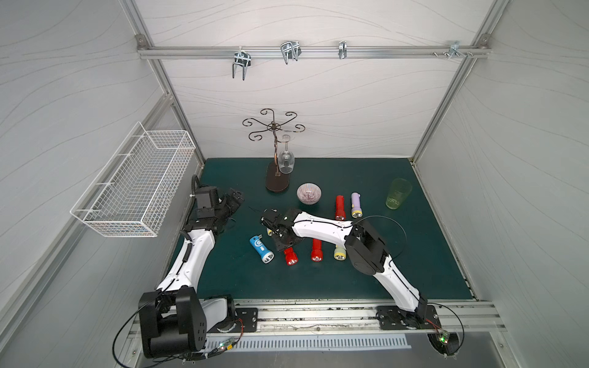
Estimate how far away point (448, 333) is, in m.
0.722
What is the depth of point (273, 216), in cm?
74.9
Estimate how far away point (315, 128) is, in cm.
113.0
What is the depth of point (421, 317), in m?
0.645
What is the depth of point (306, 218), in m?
0.658
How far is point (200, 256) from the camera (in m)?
0.512
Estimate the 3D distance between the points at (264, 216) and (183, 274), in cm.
32.3
